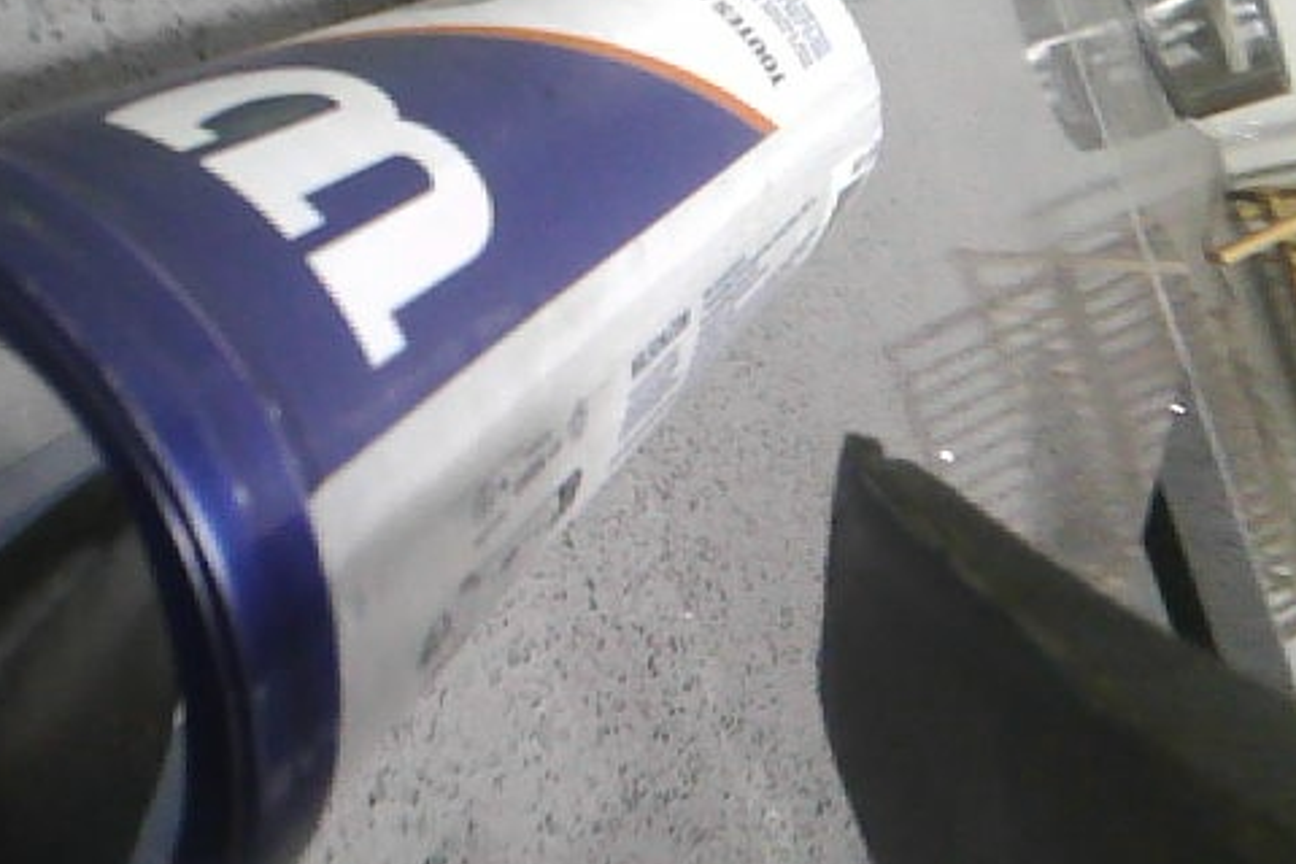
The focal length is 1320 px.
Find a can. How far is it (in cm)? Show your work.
Pixel: (360, 290)
Edges: (201, 69), (377, 729)
Span in pixels = sqrt((377 - 201)^2 + (729 - 69)^2) = 683 px
Physical span: about 6.8 cm
Distance from the camera = focal length * physical span / span in pixels = 1320 * 6.8 / 683 = 13.1 cm
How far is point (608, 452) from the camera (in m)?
0.16
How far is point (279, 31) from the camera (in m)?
0.23
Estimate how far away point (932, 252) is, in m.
0.50
